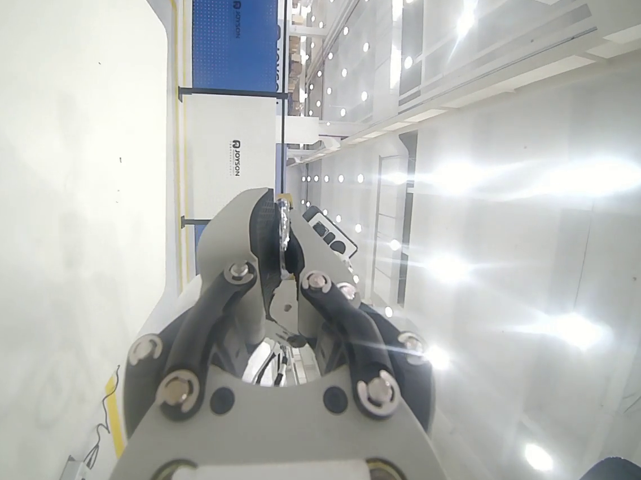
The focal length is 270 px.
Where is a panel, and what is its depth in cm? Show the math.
Pixel: (229, 20)
Opposite edges: (192, 19), (278, 21)
Apparent size = sqrt((278 - 192)^2 + (21 - 19)^2) = 86 px
Actual size: about 92.3 cm
Distance = focal length * actual size / apparent size = 270 * 92.3 / 86 = 289.8 cm
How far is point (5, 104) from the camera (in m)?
0.195
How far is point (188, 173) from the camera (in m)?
3.054
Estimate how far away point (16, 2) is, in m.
0.189
